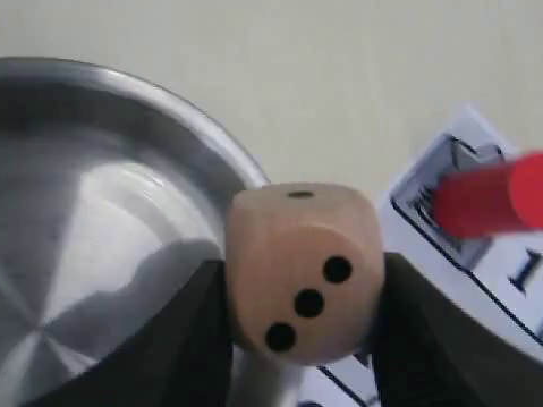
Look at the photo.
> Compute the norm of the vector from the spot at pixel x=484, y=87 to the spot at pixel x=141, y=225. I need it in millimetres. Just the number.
182
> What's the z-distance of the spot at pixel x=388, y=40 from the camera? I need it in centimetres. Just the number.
26.8
